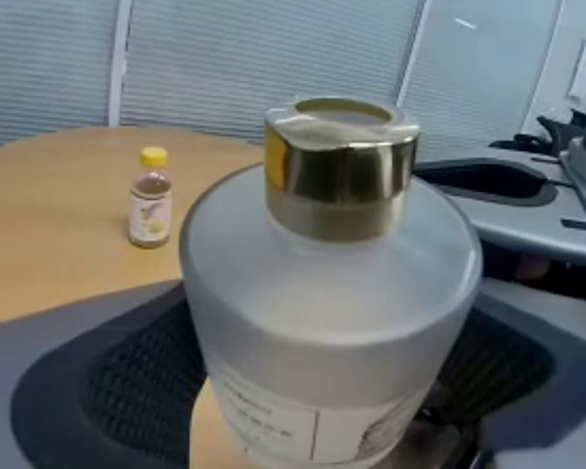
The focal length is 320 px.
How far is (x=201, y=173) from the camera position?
2.662 ft

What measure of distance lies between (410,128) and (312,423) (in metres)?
0.066

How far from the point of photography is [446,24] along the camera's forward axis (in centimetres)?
107.2

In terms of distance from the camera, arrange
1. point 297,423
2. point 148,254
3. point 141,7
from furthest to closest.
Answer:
1. point 141,7
2. point 148,254
3. point 297,423

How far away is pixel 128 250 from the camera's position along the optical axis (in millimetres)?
542

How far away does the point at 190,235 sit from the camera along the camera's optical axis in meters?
0.069

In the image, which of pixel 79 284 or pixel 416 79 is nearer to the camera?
pixel 79 284

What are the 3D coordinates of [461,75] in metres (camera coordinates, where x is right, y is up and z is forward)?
(0.804, 0.710, 1.262)

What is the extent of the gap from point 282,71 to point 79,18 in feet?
2.230

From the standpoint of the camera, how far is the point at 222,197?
0.240ft

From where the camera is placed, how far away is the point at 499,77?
135.5cm

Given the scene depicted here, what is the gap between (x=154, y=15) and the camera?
781 millimetres

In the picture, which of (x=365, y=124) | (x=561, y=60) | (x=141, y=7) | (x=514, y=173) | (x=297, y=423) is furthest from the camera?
(x=561, y=60)

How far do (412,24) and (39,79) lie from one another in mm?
1370

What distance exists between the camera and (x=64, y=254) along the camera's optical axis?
488mm

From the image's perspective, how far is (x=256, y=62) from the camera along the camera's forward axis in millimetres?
969

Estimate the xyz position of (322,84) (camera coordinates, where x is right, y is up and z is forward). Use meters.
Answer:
(0.107, 0.548, 1.091)

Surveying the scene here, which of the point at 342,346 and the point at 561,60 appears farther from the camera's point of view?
the point at 561,60

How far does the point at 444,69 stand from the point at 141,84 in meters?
1.247

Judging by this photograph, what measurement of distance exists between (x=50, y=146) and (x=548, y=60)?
8.077ft

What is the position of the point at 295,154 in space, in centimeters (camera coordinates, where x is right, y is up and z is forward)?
(0.0, 1.2, 4.9)

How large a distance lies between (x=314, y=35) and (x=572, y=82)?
6.773 feet

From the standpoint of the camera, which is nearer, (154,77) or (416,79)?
(154,77)
